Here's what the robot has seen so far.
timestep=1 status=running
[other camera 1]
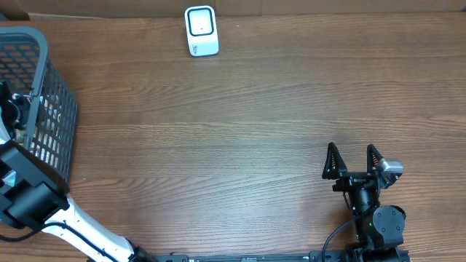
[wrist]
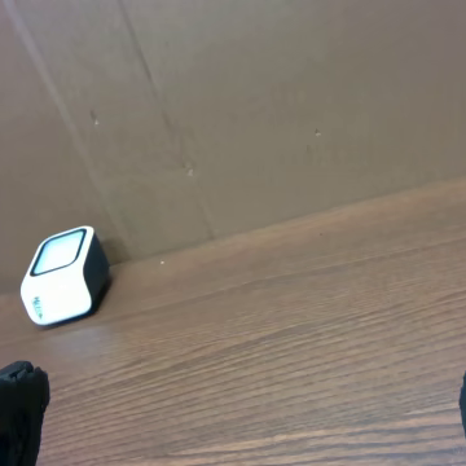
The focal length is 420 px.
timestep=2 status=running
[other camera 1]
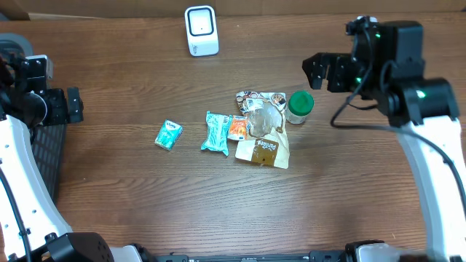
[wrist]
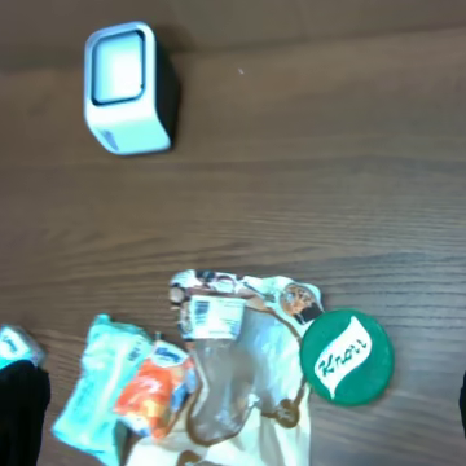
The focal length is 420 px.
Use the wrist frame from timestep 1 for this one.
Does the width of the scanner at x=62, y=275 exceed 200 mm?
Nope.
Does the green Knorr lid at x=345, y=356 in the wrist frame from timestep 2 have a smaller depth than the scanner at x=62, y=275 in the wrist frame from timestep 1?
Yep.
